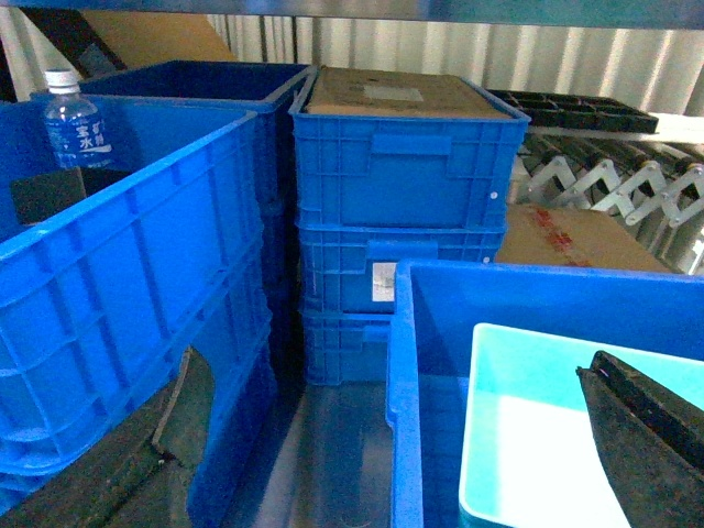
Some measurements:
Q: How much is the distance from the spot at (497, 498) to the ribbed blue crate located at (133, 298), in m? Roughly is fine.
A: Looks like 0.39 metres.
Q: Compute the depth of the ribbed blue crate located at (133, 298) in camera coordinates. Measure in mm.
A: Depth: 358 millimetres.
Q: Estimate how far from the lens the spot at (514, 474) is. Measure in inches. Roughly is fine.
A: Roughly 18 inches from the viewpoint.
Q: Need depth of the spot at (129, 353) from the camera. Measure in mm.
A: Its depth is about 358 millimetres.
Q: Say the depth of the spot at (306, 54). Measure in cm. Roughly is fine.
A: I'd estimate 149 centimetres.
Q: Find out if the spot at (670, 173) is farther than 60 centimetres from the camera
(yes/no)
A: yes
